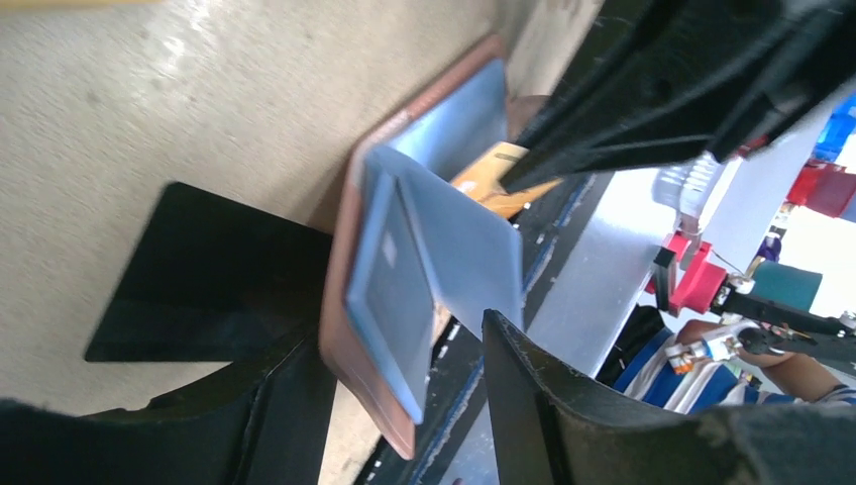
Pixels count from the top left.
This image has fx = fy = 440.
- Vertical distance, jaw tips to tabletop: 3.9cm
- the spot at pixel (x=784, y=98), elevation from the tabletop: 10.7cm
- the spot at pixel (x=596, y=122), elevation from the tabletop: 6.2cm
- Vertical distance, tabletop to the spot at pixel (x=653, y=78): 7.7cm
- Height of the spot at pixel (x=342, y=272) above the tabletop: 2.9cm
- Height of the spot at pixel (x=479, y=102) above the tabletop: 0.0cm
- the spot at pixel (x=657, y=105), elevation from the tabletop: 8.0cm
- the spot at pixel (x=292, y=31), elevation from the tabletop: 0.0cm
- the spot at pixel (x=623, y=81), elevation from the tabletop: 6.8cm
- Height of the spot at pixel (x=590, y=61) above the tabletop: 5.4cm
